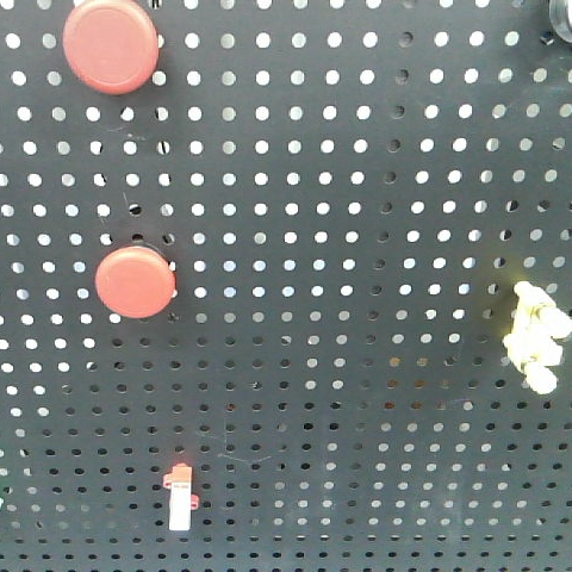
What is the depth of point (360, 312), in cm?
32.2
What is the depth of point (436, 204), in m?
0.30
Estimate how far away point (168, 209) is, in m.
0.29
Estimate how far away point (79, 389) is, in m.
0.34
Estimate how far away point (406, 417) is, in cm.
35.8
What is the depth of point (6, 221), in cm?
29.7
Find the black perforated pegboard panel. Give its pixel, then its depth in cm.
(348, 203), 29.4 cm
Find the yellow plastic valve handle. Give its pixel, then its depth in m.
(533, 347), 0.300 m
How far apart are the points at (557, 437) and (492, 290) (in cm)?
11.9
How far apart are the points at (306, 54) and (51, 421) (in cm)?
25.1
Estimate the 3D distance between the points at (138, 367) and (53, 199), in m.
0.11
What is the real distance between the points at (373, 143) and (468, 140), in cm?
4.6
